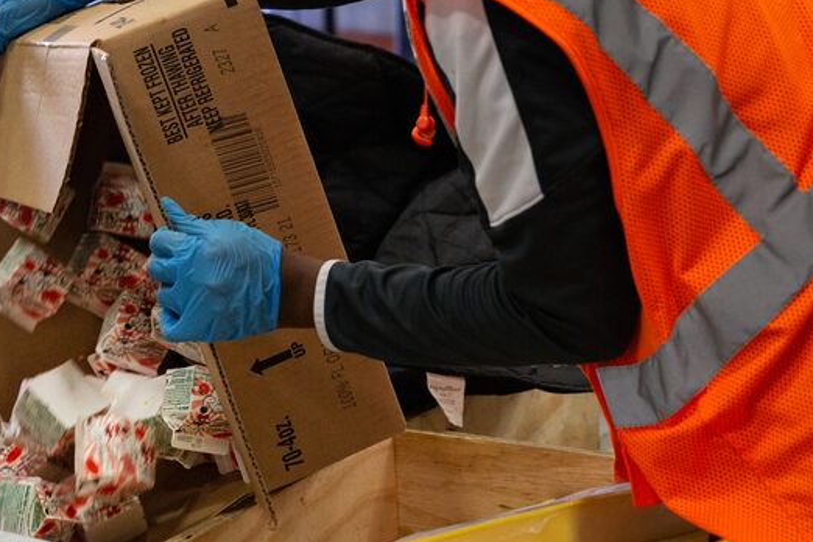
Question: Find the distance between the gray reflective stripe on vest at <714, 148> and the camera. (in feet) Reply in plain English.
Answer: In this image, the depth of the gray reflective stripe on vest at <714, 148> is roughly 5.0 feet.

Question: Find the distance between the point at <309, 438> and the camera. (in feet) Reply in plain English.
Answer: In this image, the depth of the point at <309, 438> is roughly 6.5 feet.

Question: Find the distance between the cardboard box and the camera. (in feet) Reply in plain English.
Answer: In this image, the depth of the cardboard box is roughly 6.2 feet.

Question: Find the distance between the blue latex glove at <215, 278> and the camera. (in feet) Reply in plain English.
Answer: In this image, the depth of the blue latex glove at <215, 278> is roughly 5.7 feet.

